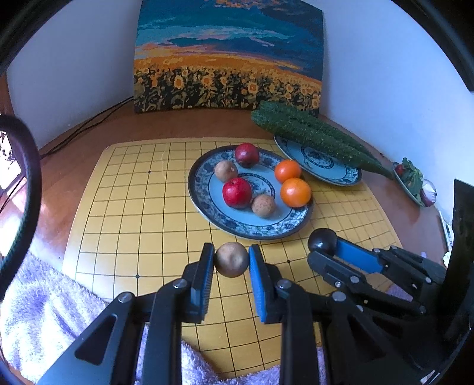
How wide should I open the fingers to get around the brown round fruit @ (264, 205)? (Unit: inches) 0.9 inches
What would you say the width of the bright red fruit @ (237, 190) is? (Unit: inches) 1.1 inches
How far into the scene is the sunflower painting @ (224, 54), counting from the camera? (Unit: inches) 12.0 inches
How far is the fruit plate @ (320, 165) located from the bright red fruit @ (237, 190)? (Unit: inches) 7.1 inches
